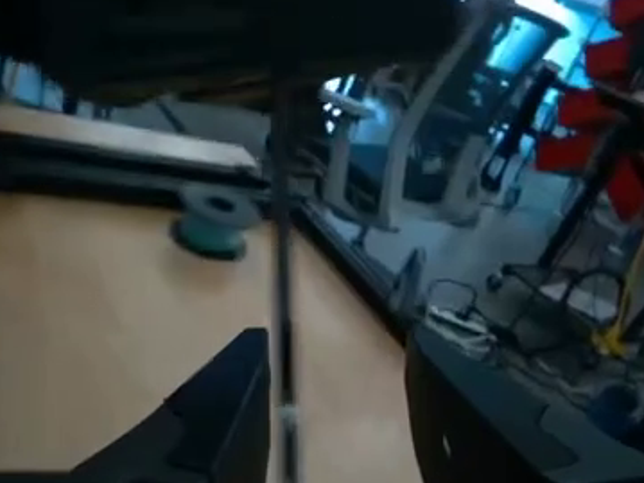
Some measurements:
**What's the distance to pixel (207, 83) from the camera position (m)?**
Approximately 0.139 metres.

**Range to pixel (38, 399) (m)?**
Approximately 0.277 metres.

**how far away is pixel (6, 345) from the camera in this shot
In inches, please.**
Approximately 11.7 inches.

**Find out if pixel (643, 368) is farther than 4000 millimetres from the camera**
No.

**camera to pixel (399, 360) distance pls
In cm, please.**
Approximately 44.3 centimetres.

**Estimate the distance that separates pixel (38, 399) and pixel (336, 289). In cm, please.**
Approximately 27.5 centimetres.

